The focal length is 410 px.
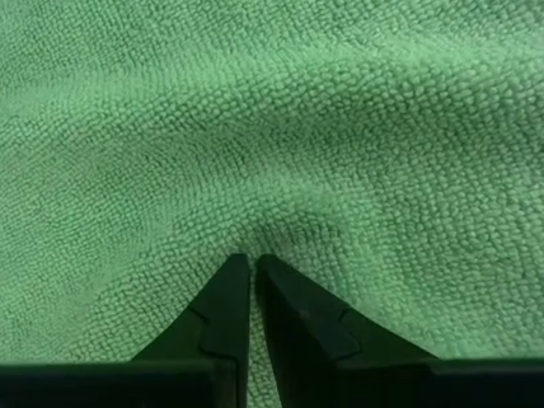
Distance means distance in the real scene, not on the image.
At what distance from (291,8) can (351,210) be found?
50 mm

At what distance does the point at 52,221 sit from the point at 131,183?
0.029 meters

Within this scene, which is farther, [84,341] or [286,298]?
[84,341]

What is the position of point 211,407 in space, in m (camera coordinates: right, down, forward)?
(-0.005, 0.017, 0.034)

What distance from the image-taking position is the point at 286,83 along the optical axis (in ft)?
0.304

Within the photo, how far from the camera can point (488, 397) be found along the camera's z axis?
37mm

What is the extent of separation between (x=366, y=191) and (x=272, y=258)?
27 millimetres

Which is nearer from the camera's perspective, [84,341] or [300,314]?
[300,314]

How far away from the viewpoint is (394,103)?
0.296ft

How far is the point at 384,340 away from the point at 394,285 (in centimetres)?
3.0

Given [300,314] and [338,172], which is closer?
[300,314]

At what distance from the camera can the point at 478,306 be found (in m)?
0.091

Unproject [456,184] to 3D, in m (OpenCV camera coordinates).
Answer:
(0.038, -0.004, 0.091)

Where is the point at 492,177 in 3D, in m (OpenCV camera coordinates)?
(0.045, -0.005, 0.089)

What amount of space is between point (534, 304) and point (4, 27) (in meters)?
0.154

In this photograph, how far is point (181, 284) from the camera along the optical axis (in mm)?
102

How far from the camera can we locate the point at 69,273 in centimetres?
11.3

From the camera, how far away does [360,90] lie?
9.0cm

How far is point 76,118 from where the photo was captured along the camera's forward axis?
0.106 m

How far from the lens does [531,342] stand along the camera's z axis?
88 millimetres

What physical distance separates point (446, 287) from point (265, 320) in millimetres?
41
